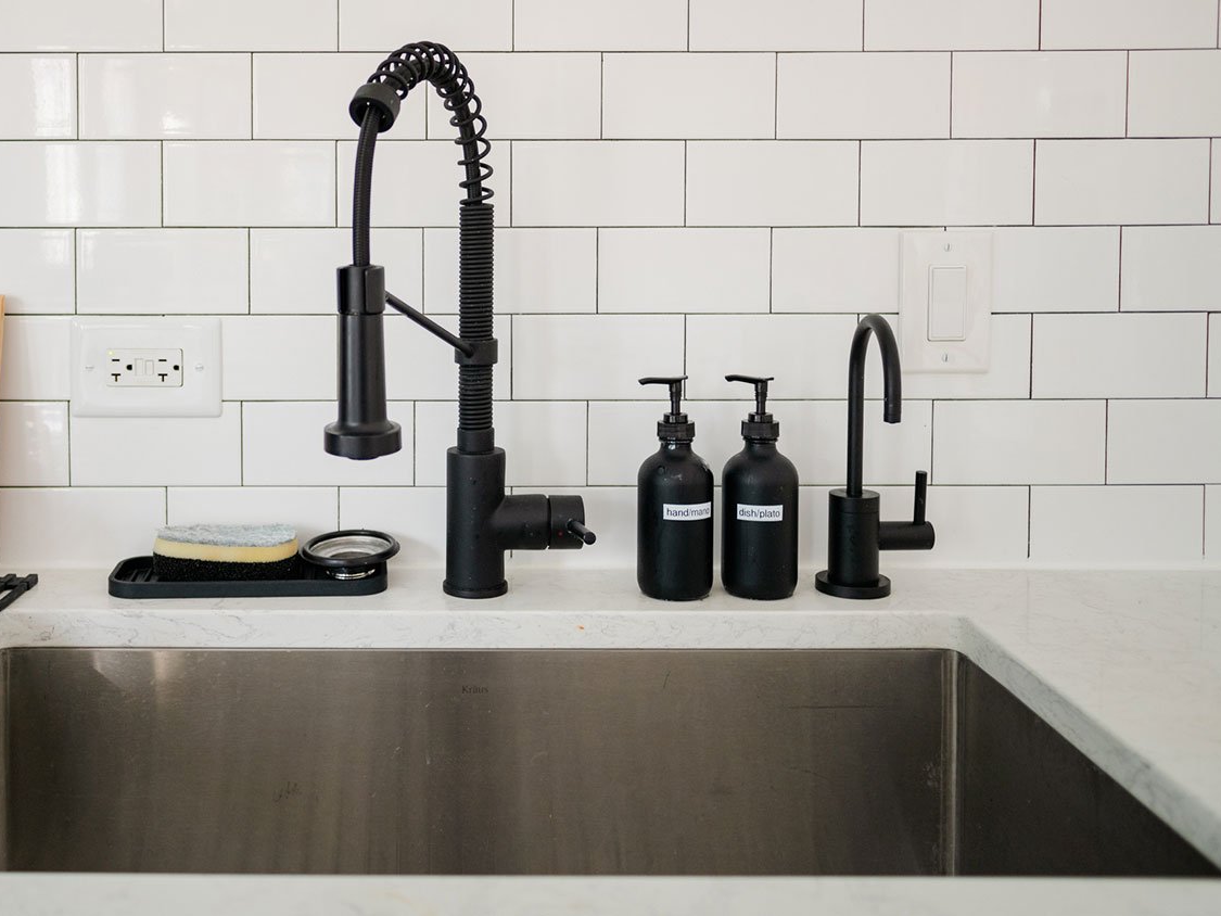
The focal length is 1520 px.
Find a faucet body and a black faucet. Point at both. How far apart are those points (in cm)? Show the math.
Faucet body: pixel (864, 503), depth ≈ 123.8 cm
Black faucet: pixel (470, 345), depth ≈ 122.5 cm
Gap in the image plane ≈ 34.6 cm
Depth gap = 123.8 − 122.5 = 1.3 cm
Straight-line distance = √(gap in the image plane² + depth gap²) = √(34.6² + 1.3²) = 34.6 cm
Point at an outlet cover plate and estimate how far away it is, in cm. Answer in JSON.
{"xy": [143, 341], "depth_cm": 134.3}
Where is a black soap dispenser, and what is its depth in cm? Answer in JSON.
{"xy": [760, 508], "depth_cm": 123.3}
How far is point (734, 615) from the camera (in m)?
1.211
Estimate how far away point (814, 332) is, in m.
1.339
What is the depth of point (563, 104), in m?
1.321
